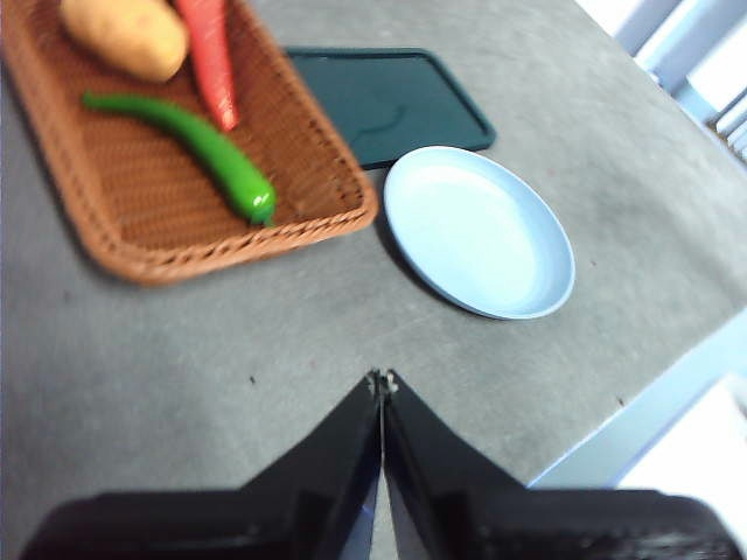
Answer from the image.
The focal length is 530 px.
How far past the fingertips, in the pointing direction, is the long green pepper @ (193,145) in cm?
29.6 centimeters.
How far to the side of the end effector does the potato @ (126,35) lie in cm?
18.5 centimeters to the left.
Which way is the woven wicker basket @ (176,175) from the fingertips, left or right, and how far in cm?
15.3 centimeters to the left.
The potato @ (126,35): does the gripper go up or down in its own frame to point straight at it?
Up.
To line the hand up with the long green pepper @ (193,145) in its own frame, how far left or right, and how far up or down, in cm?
14.0 centimeters to the left; 2.8 centimeters up.
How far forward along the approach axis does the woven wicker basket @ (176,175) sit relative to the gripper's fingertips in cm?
29.2 centimeters.
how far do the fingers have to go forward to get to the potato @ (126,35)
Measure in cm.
31.5 centimeters.
